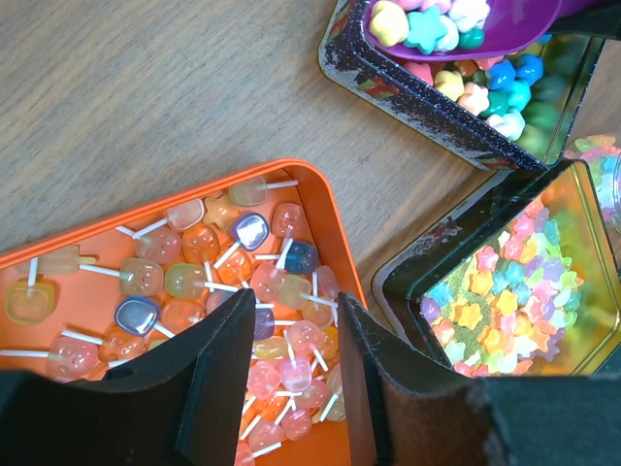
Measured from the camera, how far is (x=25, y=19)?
7.03 inches

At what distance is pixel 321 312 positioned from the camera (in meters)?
0.25

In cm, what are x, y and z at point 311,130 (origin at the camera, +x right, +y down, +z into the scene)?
(-0.3, -6.7, 24.0)

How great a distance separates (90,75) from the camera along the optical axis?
191mm

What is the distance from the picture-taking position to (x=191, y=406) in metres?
0.07

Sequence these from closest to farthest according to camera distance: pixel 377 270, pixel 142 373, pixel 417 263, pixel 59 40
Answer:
pixel 142 373, pixel 59 40, pixel 417 263, pixel 377 270

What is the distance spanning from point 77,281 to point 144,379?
16.5cm

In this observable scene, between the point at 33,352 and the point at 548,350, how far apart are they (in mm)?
383

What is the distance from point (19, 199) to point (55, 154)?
28mm

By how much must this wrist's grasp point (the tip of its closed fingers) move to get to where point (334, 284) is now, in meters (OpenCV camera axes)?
(0.019, 0.006, 0.090)

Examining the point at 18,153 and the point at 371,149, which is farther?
the point at 371,149

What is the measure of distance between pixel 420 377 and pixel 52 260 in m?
0.20

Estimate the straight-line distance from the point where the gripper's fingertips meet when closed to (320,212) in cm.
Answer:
7.5

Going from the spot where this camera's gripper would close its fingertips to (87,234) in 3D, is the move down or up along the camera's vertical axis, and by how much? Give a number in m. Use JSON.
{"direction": "up", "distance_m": 0.025}

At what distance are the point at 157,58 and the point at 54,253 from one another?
116 millimetres

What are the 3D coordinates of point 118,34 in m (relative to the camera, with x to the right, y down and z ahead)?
(-0.102, -0.104, 0.193)

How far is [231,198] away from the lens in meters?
0.22

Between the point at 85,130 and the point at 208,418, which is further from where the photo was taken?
the point at 85,130

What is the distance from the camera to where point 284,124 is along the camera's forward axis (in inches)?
9.18

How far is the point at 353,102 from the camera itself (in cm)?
24.9

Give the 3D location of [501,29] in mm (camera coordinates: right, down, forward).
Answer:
(115, -129, 234)

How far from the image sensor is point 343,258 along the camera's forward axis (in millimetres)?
205

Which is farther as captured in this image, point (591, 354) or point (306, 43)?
point (591, 354)

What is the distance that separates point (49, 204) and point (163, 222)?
0.06 metres

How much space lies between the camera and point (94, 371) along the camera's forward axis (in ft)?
0.67

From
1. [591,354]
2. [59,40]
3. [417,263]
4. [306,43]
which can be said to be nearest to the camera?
[59,40]

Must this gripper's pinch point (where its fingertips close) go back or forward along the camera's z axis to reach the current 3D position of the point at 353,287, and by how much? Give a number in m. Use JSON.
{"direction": "forward", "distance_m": 0.061}
